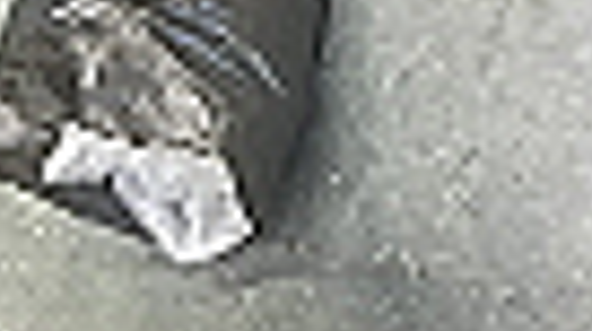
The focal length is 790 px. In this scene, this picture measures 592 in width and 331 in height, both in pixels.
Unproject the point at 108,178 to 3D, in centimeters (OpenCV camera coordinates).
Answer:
(-18.4, 1.3, 79.3)

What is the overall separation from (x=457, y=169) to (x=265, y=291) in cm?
23.2

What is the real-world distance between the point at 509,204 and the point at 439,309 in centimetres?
10.6

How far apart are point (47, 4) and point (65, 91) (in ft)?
0.236

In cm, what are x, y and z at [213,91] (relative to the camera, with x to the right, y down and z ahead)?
(-6.1, -5.5, 59.6)

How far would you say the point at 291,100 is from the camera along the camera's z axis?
2.122 ft

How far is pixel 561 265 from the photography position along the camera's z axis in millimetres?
585

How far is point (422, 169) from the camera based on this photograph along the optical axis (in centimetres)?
66.3

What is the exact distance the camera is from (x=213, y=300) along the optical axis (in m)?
0.801

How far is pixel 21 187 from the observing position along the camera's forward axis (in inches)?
29.02

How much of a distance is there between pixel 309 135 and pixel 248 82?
13.6 cm

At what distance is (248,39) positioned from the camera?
625 mm

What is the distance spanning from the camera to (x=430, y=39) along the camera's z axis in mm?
666

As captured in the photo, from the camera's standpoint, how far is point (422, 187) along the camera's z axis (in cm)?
66.2

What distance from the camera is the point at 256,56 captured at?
2.056 ft

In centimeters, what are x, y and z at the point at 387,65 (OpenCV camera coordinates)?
(8.1, -8.8, 69.0)

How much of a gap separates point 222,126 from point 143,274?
1.088 ft
